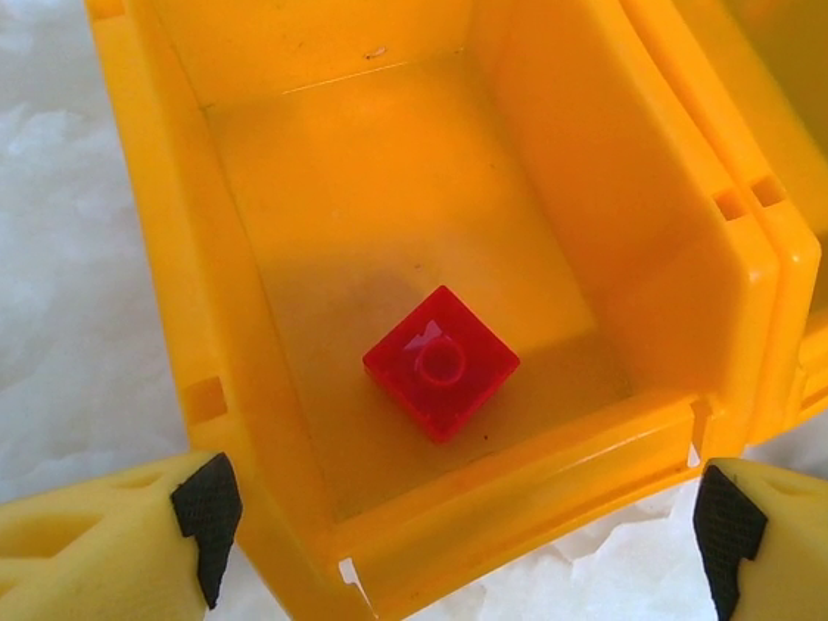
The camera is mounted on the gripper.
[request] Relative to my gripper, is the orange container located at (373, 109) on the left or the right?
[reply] left
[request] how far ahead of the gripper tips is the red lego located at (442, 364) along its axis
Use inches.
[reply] around 2.6 in
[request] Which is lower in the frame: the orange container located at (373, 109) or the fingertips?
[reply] the fingertips
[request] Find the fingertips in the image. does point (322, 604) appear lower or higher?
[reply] lower
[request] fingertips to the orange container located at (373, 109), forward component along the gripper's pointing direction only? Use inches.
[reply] around 5.8 in
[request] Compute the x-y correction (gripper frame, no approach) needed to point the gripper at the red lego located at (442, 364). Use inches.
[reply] 0.2 in left; 0.9 in down
